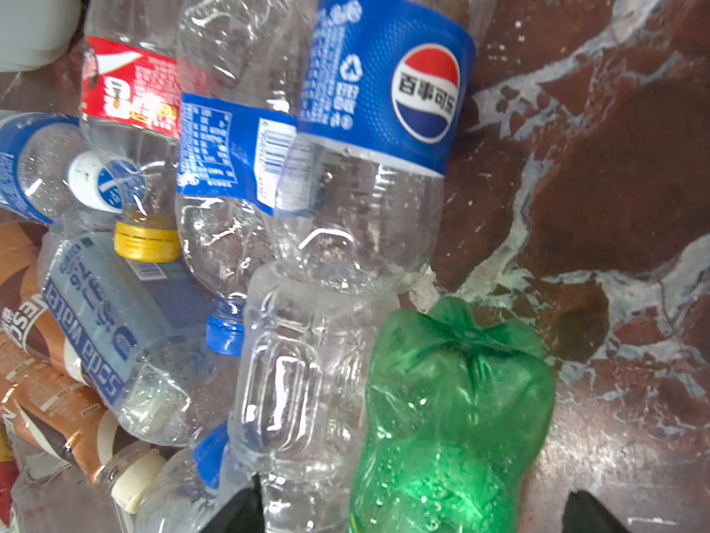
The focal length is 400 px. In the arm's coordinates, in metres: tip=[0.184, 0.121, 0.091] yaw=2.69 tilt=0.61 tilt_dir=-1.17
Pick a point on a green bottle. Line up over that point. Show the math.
Green bottle: at (445, 445)
Going straight down, the gripper lands at: (446, 456)
Offset right in the image ≈ 0.000 m
Offset up in the image ≈ 0.002 m
Image right, in the arm's axes = (cos(yaw), sin(yaw)) = (cos(2.69), sin(2.69)) = (-0.900, 0.436)
Image up, in the arm's axes = (-sin(yaw), cos(yaw)) = (-0.436, -0.900)
Move = offset right × image right + offset up × image up = 0.000 × (-0.900, 0.436) + 0.002 × (-0.436, -0.900) = (-0.001, -0.002) m
Target = tip + move = (0.184, 0.121) + (-0.001, -0.002) = (0.183, 0.119) m
Distance to move = √((-0.001)² + (-0.002)²) = 0.002 m
Lined up before moving (within 0.02 m)? 0.002 < 0.02, so yes
